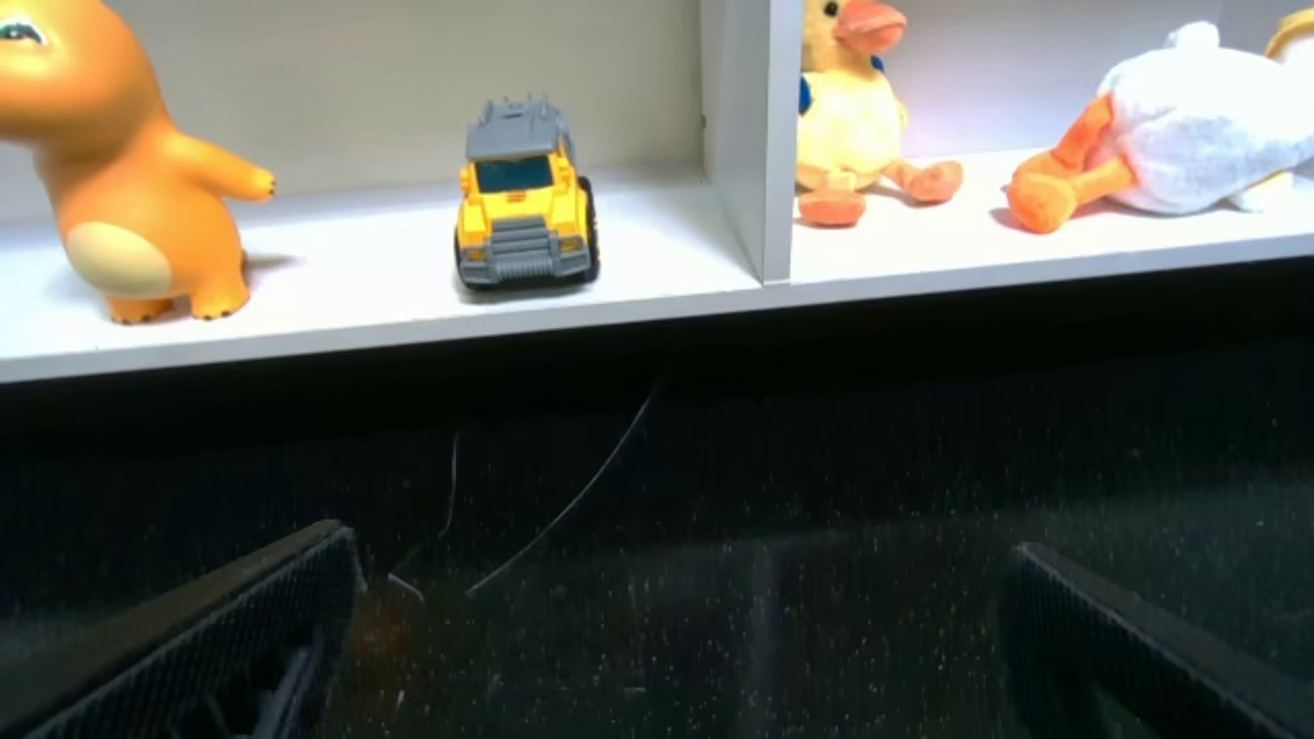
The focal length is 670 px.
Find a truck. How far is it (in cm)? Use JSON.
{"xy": [526, 196], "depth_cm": 28.2}
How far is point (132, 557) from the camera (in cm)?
30.8
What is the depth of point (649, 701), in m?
0.237
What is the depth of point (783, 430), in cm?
35.9
